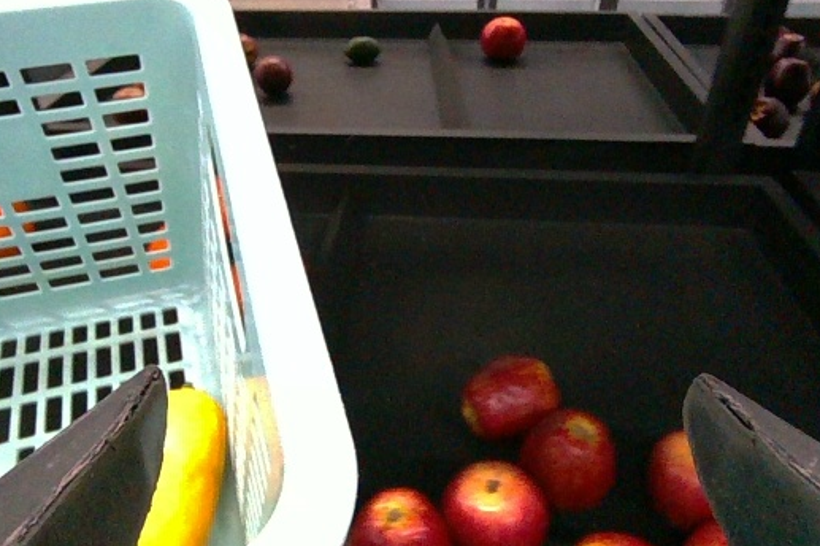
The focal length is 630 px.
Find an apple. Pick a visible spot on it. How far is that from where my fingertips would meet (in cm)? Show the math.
Where the fingertips would meet: pixel (423, 394), depth ≈ 10.0 cm
Apple: pixel (497, 511), depth ≈ 47.1 cm
Forward = object depth − fingertip depth = 47.1 − 10.0 = 37.1 cm
Right of the fingertips ≈ 8.5 cm
Down from the fingertips ≈ 17.2 cm
Straight-line distance = √(forward² + right² + down²) = √(37.1² + 8.5² + 17.2²) = 41.8 cm
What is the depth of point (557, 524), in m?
0.51
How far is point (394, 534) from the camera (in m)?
0.43
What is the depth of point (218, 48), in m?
0.27
